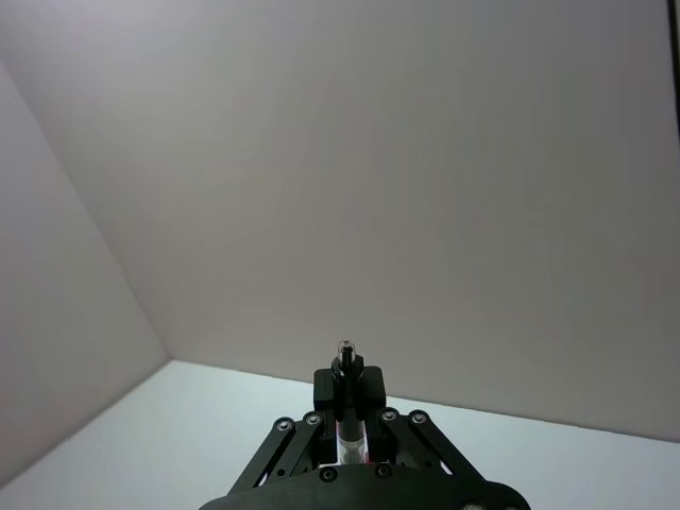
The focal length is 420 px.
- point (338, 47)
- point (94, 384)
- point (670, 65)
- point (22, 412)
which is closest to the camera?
point (670, 65)

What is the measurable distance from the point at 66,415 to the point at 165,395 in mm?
179

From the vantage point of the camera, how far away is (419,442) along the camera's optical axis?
0.471ft

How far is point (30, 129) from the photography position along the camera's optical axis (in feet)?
2.495

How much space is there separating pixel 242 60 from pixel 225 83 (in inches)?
1.64

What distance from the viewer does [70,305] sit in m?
0.785

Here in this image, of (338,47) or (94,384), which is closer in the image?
(338,47)

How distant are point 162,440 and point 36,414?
0.219 m

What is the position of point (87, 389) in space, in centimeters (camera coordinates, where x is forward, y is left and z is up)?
(79.6, 47.7, -25.7)

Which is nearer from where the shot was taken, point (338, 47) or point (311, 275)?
point (338, 47)

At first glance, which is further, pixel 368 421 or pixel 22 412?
pixel 22 412

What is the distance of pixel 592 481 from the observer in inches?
15.21

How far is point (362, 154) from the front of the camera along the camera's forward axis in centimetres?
44.1

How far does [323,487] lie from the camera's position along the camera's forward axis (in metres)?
0.106

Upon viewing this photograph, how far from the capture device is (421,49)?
0.356 meters

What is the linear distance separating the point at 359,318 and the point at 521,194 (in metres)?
0.278

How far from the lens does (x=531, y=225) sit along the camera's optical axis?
382mm

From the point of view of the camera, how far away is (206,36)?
47.0cm

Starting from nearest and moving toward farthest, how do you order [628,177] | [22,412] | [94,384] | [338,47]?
[628,177]
[338,47]
[22,412]
[94,384]

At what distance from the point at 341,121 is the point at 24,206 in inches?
25.45

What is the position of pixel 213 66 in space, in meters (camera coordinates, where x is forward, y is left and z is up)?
(0.487, 0.144, 0.222)

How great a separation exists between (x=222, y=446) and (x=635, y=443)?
567 mm

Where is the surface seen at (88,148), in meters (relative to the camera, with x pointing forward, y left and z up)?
(0.715, 0.426, 0.185)
